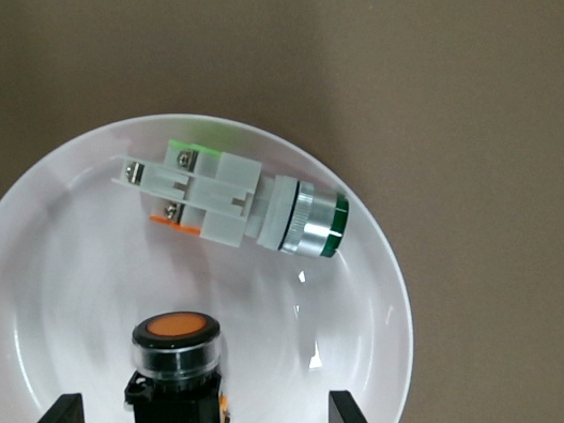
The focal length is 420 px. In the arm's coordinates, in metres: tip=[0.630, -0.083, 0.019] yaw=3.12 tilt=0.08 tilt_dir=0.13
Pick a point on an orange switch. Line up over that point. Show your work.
Orange switch: pixel (177, 402)
Spot straight below the gripper: (206, 398)
Offset right in the image ≈ -0.010 m
Offset up in the image ≈ 0.003 m
Image right, in the arm's axes = (cos(yaw), sin(yaw)) = (cos(3.12), sin(3.12)) = (-1.000, 0.022)
Image up, in the arm's axes = (-sin(yaw), cos(yaw)) = (-0.022, -1.000)
Move = offset right × image right + offset up × image up = -0.010 × (-1.000, 0.022) + 0.003 × (-0.022, -1.000) = (0.010, -0.003) m
New position = tip + move = (0.630, -0.083) + (0.010, -0.003) = (0.640, -0.086) m
Length of the move = √(0.010² + (-0.003)²) = 0.010 m
Lined up to begin with (within 0.02 m)? 0.010 < 0.02, so yes
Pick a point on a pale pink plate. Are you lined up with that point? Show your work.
Pale pink plate: pixel (18, 225)
Spot straight below the gripper: (206, 398)
Offset right in the image ≈ -0.079 m
Offset up in the image ≈ 0.068 m
Image right, in the arm's axes = (cos(yaw), sin(yaw)) = (cos(3.12), sin(3.12)) = (-1.000, 0.022)
Image up, in the arm's axes = (-sin(yaw), cos(yaw)) = (-0.022, -1.000)
Move = offset right × image right + offset up × image up = -0.079 × (-1.000, 0.022) + 0.068 × (-0.022, -1.000) = (0.078, -0.070) m
New position = tip + move = (0.630, -0.083) + (0.078, -0.070) = (0.708, -0.153) m
Length of the move = √(0.078² + (-0.070)²) = 0.105 m
Lined up (within 0.02 m)? 0.105 ≥ 0.02, so no
